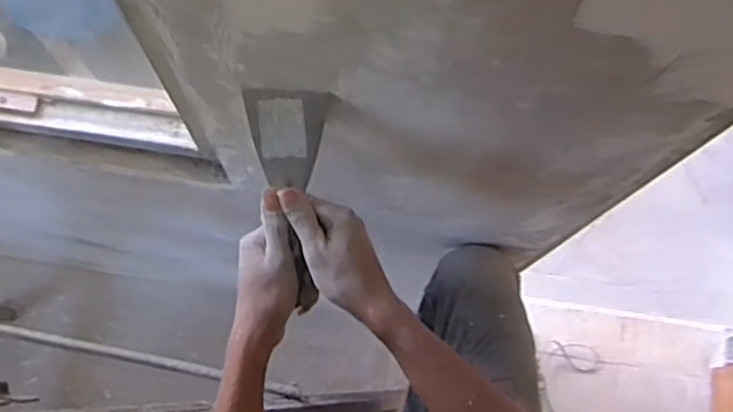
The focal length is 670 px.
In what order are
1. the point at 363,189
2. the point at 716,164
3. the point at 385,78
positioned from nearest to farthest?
the point at 385,78 → the point at 363,189 → the point at 716,164

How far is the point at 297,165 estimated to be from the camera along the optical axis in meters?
0.555

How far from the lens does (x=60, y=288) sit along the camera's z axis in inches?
65.98

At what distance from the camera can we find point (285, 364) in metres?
1.645

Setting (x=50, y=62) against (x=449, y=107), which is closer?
(x=449, y=107)

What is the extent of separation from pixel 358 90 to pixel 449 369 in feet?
0.759

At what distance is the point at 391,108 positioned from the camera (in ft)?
1.804

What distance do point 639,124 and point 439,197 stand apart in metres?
0.281

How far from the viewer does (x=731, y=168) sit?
70.38 inches

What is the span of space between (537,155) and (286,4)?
0.283 m

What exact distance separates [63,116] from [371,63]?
0.469m

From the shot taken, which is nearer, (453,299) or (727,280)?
(453,299)

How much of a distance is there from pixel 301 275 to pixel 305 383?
1150 mm

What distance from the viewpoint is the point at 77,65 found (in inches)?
71.07

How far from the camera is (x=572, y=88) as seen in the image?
483 millimetres

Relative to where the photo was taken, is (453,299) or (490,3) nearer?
(490,3)

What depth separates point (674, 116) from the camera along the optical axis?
49.6 centimetres

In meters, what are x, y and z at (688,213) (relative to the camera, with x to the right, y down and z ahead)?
(0.840, 0.022, 1.792)

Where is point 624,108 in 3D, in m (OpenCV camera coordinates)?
(0.187, -0.071, 0.500)

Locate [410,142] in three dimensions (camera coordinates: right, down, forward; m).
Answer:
(0.040, -0.058, 0.619)

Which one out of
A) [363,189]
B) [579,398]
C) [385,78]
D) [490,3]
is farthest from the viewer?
[579,398]

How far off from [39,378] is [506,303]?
1259 mm

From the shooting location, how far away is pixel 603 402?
161.4cm
